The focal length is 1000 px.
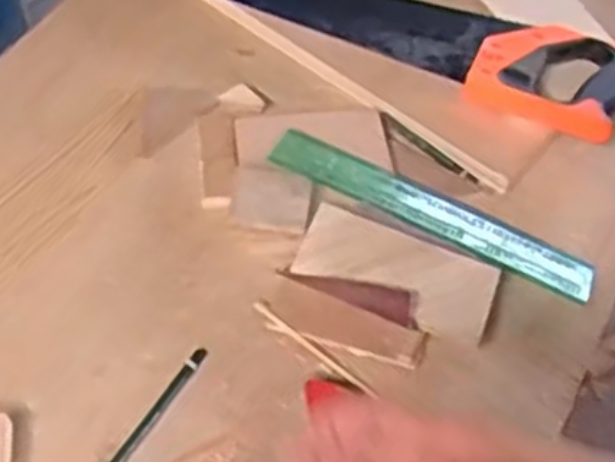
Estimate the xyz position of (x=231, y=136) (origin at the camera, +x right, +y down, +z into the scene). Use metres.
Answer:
(-0.059, -0.074, 0.784)

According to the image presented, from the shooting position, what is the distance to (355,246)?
0.714 meters

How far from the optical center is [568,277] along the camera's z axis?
0.735 metres

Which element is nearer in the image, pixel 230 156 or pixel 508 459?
pixel 508 459

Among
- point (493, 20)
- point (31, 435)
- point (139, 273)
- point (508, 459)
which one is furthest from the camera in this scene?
point (493, 20)

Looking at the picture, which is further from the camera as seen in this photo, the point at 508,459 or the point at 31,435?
the point at 31,435

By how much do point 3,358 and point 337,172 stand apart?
26.5 cm

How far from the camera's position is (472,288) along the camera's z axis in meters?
0.715

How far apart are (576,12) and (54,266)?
1.674ft

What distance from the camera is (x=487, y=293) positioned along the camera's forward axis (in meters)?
0.715

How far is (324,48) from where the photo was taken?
2.727 feet

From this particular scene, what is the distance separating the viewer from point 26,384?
2.214 ft

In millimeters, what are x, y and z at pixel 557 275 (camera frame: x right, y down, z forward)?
(183, 32, 735)

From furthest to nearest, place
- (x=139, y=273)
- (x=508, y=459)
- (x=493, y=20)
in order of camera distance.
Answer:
1. (x=493, y=20)
2. (x=139, y=273)
3. (x=508, y=459)

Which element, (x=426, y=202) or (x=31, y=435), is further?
(x=426, y=202)

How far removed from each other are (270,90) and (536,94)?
21.8 cm

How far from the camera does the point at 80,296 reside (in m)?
0.712

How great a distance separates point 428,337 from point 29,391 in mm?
266

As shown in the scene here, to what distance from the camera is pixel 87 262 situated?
28.63 inches

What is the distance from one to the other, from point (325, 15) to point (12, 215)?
1.011 feet

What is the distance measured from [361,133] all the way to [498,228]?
0.429 feet

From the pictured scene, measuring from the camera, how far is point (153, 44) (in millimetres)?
859

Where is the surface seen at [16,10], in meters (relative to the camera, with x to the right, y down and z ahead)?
(-0.342, -0.259, 1.169)
